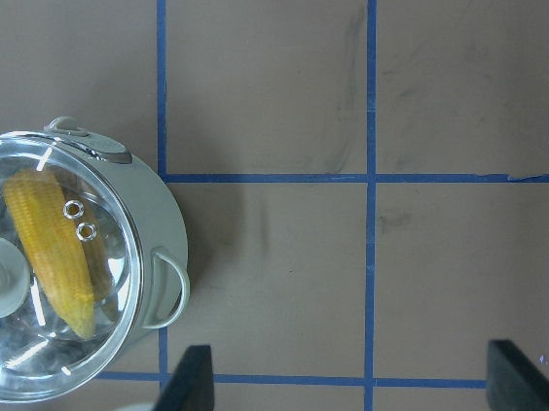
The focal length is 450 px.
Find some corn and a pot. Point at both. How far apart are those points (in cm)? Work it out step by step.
Corn: at (32, 192), depth ≈ 44.3 cm
Pot: at (92, 239), depth ≈ 47.0 cm
Offset across the image ≈ 6.8 cm
Depth offset = 47.0 - 44.3 = 2.7 cm
Straight-line distance = sqrt(offset across the image^2 + depth offset^2) = sqrt(6.8^2 + 2.7^2) = 7.3 cm
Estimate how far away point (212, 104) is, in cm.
52.2
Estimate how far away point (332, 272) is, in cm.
52.3
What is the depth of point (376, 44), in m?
0.509
